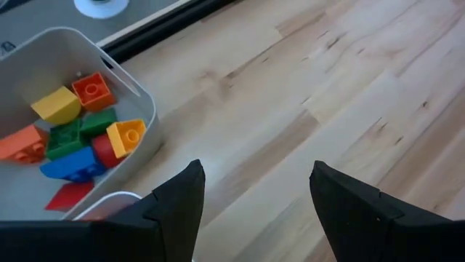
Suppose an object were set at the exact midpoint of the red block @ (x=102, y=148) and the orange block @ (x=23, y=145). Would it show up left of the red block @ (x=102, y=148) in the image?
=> yes
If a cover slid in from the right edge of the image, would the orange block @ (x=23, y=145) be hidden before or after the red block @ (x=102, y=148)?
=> after
